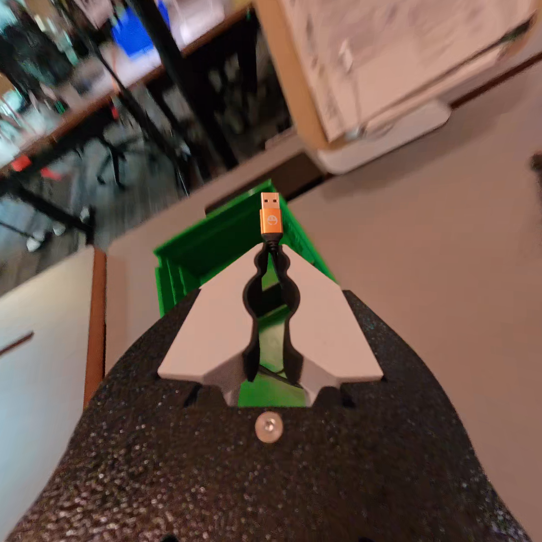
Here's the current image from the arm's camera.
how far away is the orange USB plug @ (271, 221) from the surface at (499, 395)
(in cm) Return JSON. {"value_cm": 30.3}
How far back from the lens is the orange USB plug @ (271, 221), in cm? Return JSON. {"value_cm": 13.7}
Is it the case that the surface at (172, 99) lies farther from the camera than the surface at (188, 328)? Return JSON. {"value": true}
